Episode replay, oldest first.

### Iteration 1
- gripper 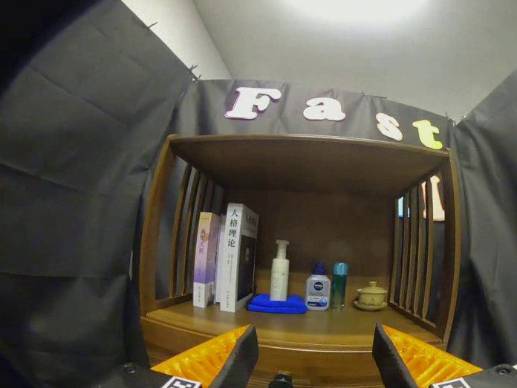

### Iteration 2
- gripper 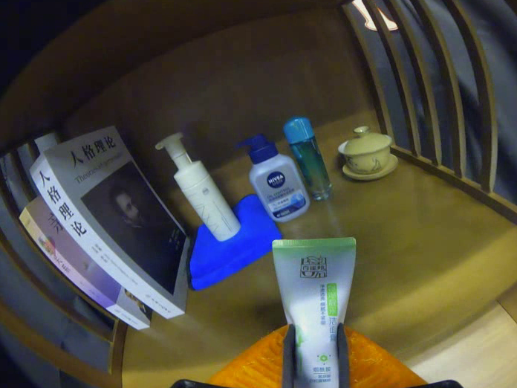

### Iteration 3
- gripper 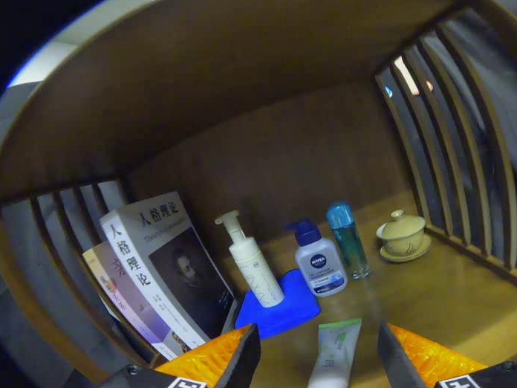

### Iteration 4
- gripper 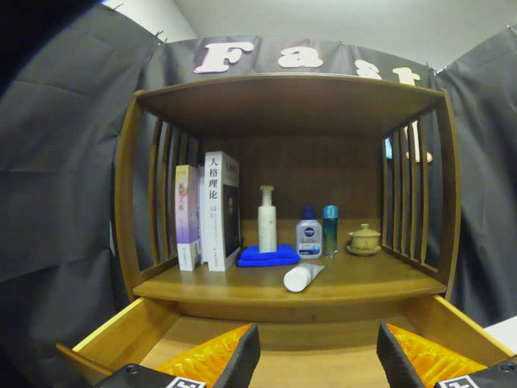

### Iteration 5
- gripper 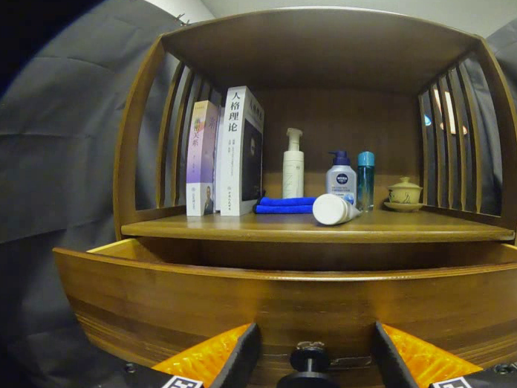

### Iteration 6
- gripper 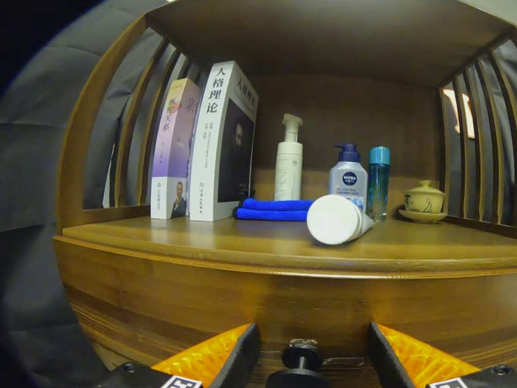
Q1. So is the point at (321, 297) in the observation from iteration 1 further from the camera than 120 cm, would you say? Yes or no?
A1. no

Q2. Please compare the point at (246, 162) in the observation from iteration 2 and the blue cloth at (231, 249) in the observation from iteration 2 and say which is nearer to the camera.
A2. blue cloth at (231, 249) in the observation from iteration 2

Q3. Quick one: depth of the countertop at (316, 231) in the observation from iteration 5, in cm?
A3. 24.1

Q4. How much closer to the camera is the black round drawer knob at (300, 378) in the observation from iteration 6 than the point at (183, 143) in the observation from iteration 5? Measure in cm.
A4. 39.0

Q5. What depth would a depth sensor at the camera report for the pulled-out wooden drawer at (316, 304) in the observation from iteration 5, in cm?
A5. 12.4

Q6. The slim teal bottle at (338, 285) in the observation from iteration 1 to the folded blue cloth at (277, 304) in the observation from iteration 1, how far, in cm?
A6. 16.8

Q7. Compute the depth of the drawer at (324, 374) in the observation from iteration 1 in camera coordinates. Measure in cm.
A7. 25.9

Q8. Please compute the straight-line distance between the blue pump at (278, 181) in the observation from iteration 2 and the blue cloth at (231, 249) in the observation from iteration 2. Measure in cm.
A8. 11.5

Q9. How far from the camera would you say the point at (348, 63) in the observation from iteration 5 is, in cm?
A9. 44.4

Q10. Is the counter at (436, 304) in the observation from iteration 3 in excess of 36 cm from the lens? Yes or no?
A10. no

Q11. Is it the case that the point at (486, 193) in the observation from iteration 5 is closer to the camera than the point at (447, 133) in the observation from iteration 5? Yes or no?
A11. no

